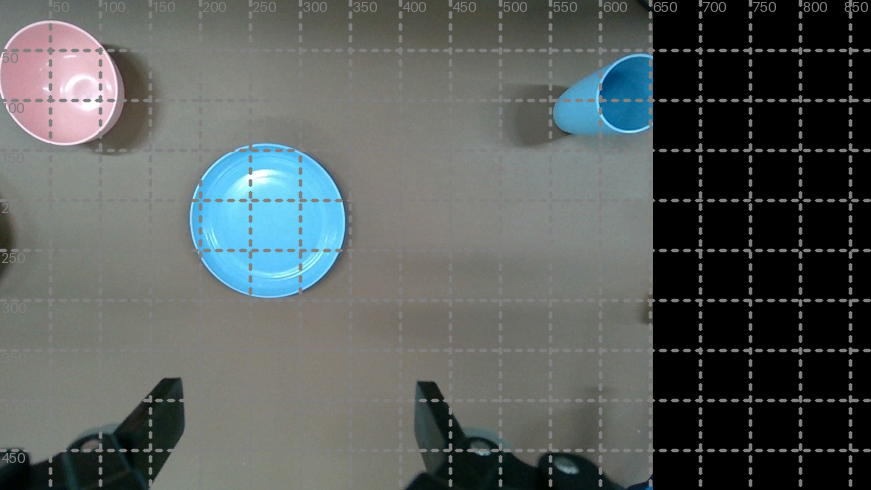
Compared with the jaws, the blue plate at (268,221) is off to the left.
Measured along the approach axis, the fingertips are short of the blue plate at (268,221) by 36.8 centimeters.
